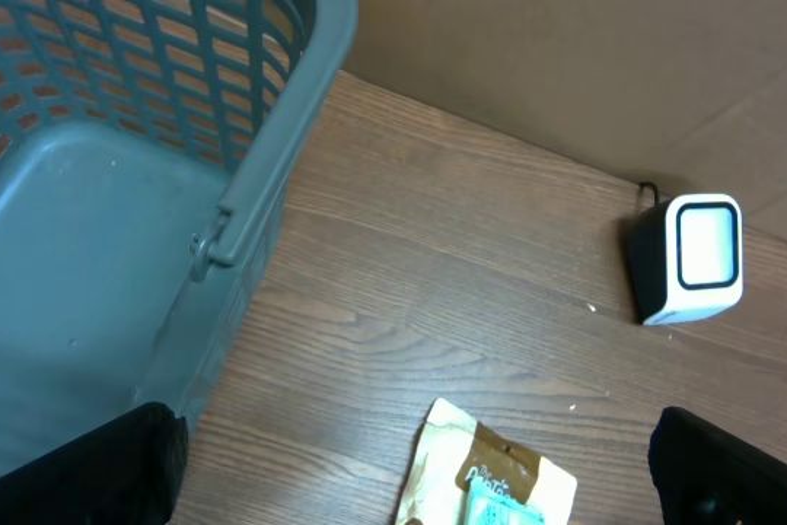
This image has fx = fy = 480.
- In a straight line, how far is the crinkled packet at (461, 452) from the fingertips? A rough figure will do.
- 35 cm.
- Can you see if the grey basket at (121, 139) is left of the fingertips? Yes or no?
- Yes.
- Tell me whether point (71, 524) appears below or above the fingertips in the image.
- Below.
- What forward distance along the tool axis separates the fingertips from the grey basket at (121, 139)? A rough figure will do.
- 36 cm.
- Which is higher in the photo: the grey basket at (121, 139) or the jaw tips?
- The grey basket at (121, 139).
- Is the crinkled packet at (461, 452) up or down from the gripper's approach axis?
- Down.
